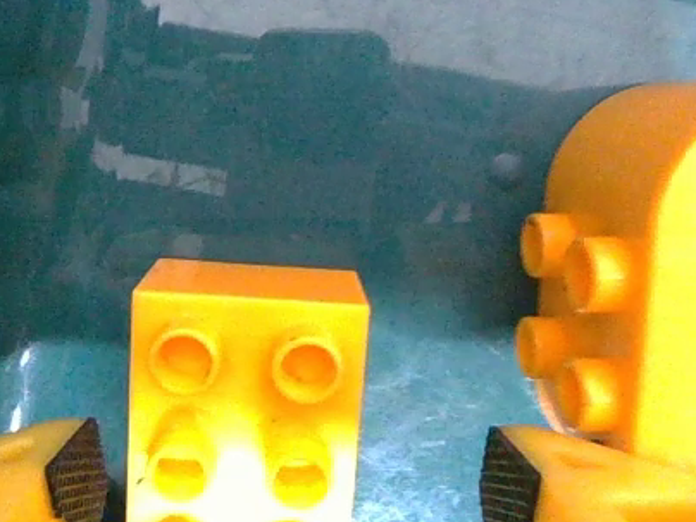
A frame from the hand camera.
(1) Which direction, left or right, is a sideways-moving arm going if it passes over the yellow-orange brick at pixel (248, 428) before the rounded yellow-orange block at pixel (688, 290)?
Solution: right
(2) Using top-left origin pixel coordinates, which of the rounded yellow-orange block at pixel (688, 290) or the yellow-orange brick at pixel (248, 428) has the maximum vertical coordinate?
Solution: the yellow-orange brick
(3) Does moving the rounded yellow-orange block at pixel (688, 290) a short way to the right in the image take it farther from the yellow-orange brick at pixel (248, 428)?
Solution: yes
